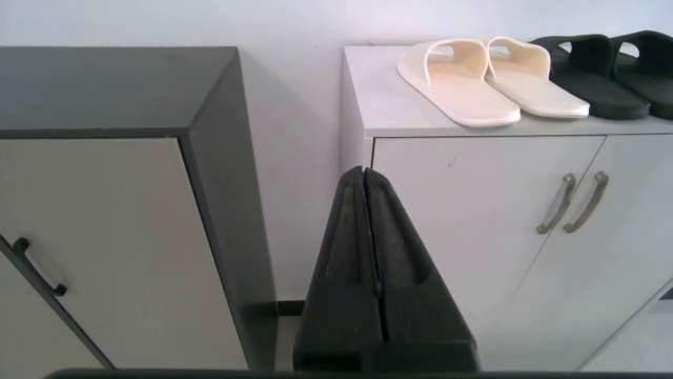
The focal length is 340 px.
**What's the straight distance from the spot at column 625, row 228 over to the cream slippers at column 489, row 78 in inches? A rough figure will do. Number only.**
13

**What's the straight distance from the spot at column 420, row 111 over to the spot at column 645, row 267 in inches? A rough figure will do. Number only.**
21

**What's the straight distance from the spot at column 194, row 256 over to the spot at column 528, row 175 in inches? A rough figure will do. Number only.**
18

